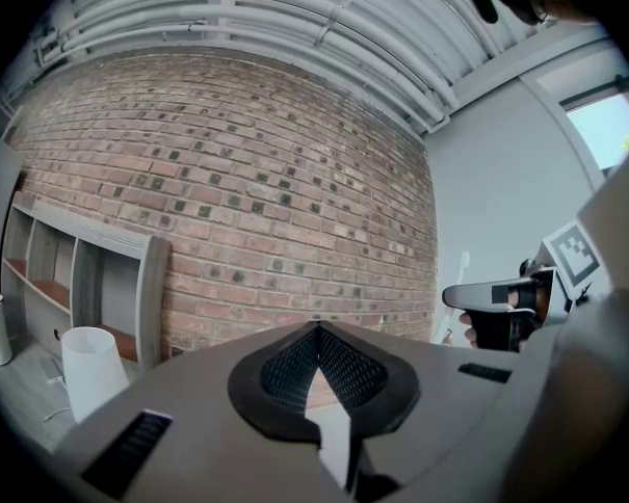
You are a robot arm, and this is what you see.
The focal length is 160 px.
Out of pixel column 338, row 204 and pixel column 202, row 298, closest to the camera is pixel column 202, row 298.
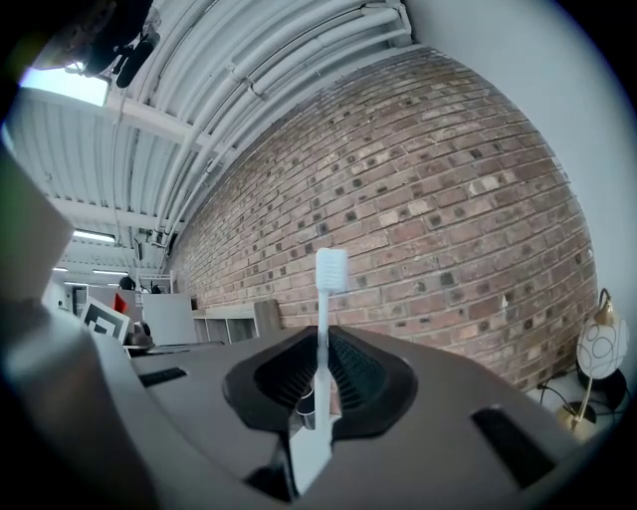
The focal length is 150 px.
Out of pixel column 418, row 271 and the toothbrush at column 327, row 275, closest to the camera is the toothbrush at column 327, row 275.
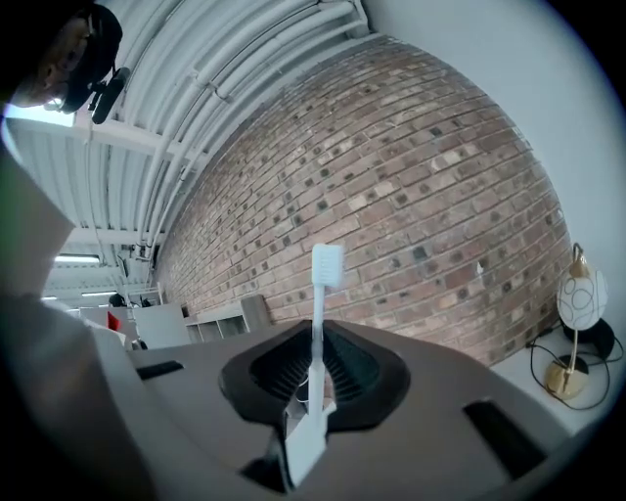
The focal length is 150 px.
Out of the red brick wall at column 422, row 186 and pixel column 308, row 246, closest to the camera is the red brick wall at column 422, row 186.
